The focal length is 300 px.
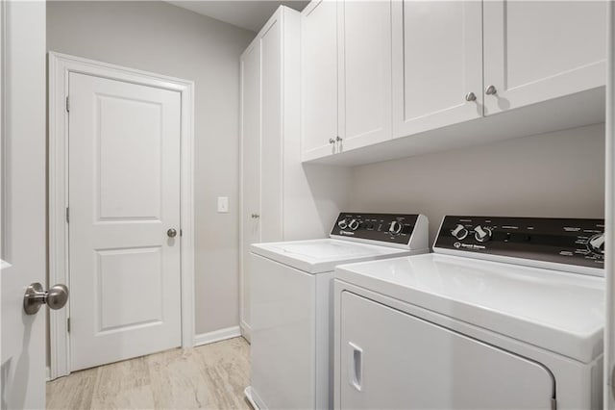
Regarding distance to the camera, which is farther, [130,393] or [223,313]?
[223,313]

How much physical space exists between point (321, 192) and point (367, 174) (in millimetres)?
328

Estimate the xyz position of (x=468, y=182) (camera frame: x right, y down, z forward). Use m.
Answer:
(0.77, -0.11, 1.45)

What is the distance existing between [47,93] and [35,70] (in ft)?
5.57

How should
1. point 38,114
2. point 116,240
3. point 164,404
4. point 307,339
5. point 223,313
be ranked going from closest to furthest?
point 38,114 < point 307,339 < point 164,404 < point 116,240 < point 223,313

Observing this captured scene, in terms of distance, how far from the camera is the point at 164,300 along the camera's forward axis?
2293mm

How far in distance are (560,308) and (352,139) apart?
43.1 inches

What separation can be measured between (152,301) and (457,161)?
224cm

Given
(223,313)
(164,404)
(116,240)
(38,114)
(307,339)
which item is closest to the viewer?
(38,114)

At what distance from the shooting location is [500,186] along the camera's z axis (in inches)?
52.2

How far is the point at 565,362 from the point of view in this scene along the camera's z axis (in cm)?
54

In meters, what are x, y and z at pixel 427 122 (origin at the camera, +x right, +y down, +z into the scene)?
(0.46, -0.32, 1.17)

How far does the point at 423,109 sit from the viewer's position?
1186 mm

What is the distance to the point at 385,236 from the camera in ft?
5.24

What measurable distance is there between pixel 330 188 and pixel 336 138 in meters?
0.50

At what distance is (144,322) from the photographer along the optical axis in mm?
2221

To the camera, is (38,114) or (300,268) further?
(300,268)

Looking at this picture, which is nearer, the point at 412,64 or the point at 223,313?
the point at 412,64

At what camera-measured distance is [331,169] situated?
2072 millimetres

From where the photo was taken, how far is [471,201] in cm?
143

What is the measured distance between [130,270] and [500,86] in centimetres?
239

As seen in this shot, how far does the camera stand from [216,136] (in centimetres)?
248

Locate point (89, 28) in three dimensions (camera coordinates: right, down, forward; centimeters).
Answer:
(-146, -118, 203)
